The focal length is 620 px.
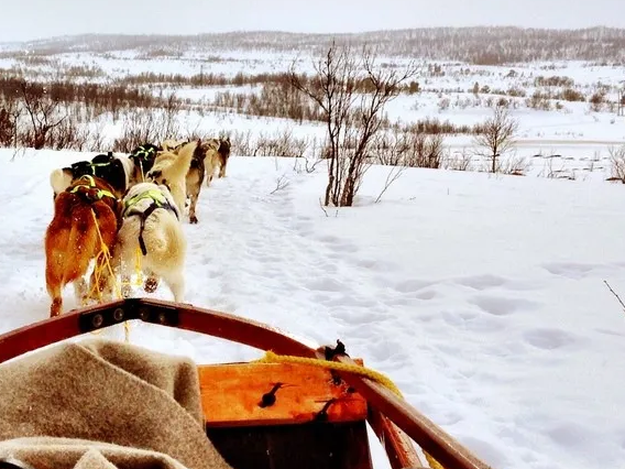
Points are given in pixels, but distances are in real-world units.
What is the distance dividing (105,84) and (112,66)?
1968 cm

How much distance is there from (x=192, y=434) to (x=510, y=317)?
3.33 metres

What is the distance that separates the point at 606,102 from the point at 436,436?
3860 cm

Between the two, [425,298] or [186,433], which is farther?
[425,298]

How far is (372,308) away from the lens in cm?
488

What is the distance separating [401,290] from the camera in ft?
17.6

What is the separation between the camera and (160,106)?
88.2 feet

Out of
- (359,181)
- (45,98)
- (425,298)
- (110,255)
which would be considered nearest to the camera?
(110,255)

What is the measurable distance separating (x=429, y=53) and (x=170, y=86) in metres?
40.7

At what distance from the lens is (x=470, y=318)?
468 centimetres

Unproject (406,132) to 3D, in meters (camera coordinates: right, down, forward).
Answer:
(2.69, -3.03, 18.65)

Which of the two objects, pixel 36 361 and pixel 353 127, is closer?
pixel 36 361

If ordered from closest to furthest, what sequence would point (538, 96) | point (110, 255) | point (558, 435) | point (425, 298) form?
point (558, 435) < point (110, 255) < point (425, 298) < point (538, 96)

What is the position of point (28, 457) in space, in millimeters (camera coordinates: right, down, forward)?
(-727, 566, 1555)

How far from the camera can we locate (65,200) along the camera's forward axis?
4.07 meters

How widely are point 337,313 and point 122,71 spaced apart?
172 feet

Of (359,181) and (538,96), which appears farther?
(538,96)

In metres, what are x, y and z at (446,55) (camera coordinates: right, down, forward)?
(15.19, -20.86, 73.37)

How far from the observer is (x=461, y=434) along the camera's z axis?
3053mm

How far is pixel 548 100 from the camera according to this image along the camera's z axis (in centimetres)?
3594

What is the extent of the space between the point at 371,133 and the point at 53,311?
5.78 m

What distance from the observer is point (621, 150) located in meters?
17.3

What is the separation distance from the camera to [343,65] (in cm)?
920
